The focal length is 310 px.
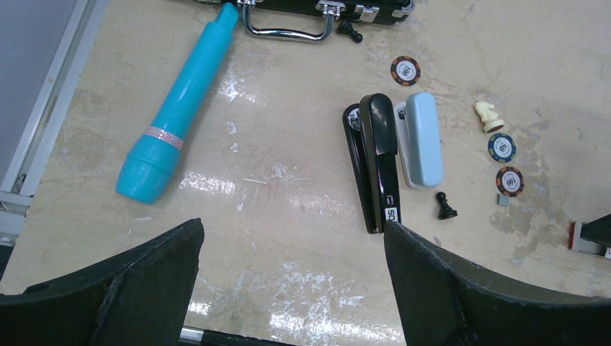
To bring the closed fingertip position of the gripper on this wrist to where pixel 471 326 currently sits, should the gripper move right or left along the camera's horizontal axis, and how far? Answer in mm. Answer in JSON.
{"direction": "right", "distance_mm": 45}

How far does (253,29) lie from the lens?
355mm

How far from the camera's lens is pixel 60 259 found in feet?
0.982

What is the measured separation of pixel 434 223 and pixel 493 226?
82mm

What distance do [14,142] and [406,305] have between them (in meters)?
0.412

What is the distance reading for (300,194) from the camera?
1.146ft

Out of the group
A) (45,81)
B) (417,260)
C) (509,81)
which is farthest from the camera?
(509,81)

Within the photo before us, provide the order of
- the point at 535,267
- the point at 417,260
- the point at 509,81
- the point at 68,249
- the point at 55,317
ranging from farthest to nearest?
the point at 509,81 > the point at 535,267 > the point at 68,249 > the point at 417,260 > the point at 55,317

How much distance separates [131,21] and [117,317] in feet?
1.203

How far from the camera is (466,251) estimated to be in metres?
0.376

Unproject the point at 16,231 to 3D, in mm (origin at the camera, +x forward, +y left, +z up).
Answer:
(302, 290, -55)

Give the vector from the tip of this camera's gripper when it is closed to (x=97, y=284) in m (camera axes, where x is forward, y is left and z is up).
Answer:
(-0.075, 0.043, -0.002)

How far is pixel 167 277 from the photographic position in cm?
10.8

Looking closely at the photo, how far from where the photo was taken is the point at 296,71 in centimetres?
36.8

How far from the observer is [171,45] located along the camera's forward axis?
0.346m

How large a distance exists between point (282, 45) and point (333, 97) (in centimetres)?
8.7

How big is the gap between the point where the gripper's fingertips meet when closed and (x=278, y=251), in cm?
19.9

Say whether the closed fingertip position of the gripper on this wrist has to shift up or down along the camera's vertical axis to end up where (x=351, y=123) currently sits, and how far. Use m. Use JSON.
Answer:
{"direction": "up", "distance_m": 0.085}

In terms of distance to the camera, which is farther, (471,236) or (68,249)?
(471,236)

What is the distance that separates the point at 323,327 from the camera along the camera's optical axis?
33.4cm

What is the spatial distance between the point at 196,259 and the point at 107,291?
0.063 m

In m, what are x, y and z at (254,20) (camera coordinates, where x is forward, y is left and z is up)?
(0.364, 0.066, 0.184)

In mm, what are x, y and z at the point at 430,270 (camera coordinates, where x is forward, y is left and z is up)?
(94, -37, -29)

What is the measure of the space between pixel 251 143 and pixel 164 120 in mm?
92

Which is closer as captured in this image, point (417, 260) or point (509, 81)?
point (417, 260)

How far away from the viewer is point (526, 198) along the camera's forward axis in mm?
400

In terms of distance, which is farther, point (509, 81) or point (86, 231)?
point (509, 81)
